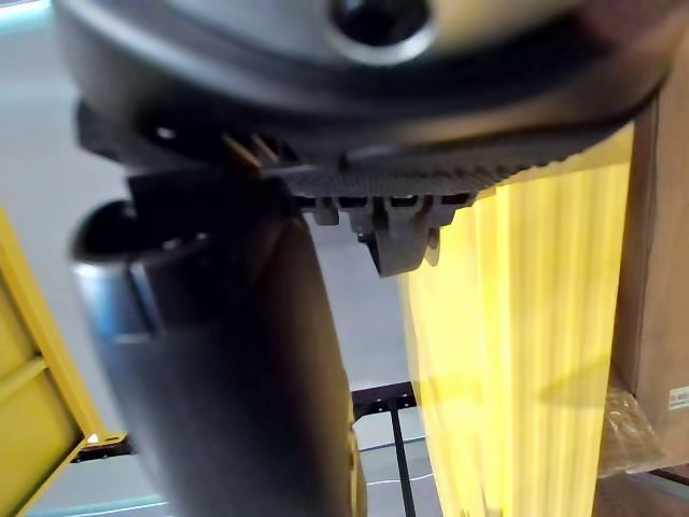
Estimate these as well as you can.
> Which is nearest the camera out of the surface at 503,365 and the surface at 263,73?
The surface at 263,73 is nearer the lens.
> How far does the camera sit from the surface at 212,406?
Looks like 2.0 inches.
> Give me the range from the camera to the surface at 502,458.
Somewhere near 5.8 inches.
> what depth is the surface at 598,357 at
Close to 5.0 inches.
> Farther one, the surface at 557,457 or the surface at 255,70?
The surface at 557,457 is deeper.
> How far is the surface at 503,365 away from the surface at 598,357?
My estimate is 1.5 inches.
